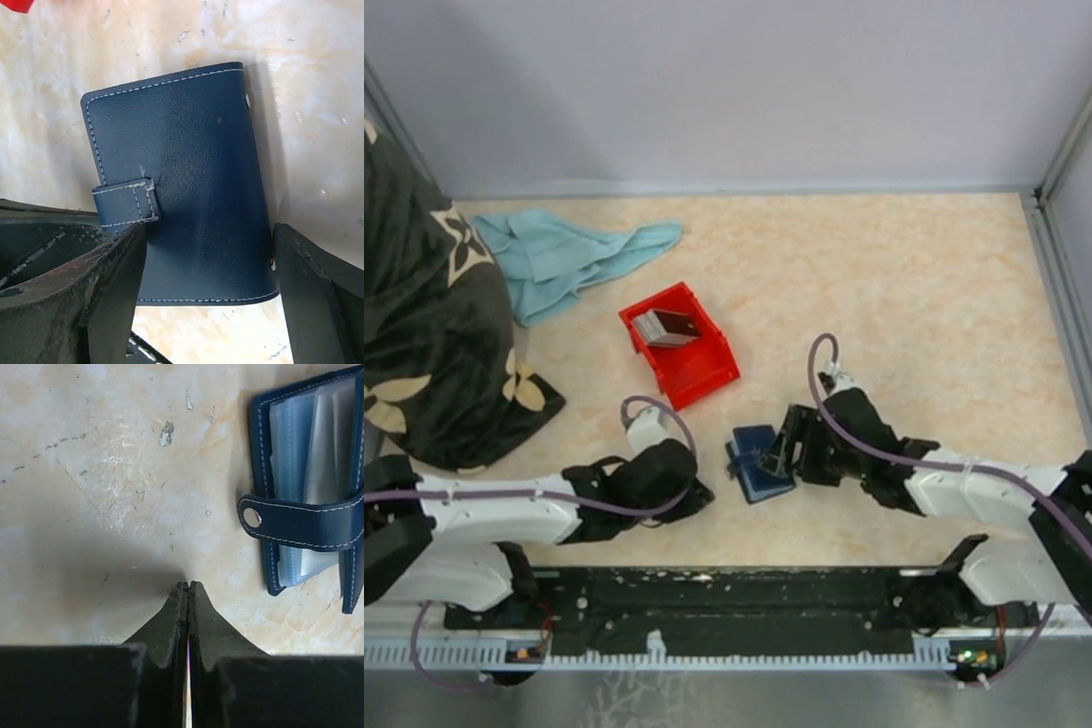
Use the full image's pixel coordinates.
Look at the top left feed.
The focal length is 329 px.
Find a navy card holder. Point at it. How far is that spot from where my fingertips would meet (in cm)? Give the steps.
Where the fingertips would meet: pixel (211, 229), depth ≈ 14.9 cm
Navy card holder: pixel (194, 151), depth ≈ 14.0 cm
Ahead = object depth - fingertip depth = 14.0 - 14.9 = -0.9 cm
Right of the fingertips ≈ -0.7 cm
Down from the fingertips ≈ -3.4 cm
Total distance = sqrt(ahead^2 + right^2 + down^2) = sqrt((-0.9)^2 + (-0.7)^2 + (-3.4)^2) = 3.6 cm
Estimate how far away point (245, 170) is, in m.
0.139
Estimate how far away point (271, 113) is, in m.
0.141
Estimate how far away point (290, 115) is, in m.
0.136
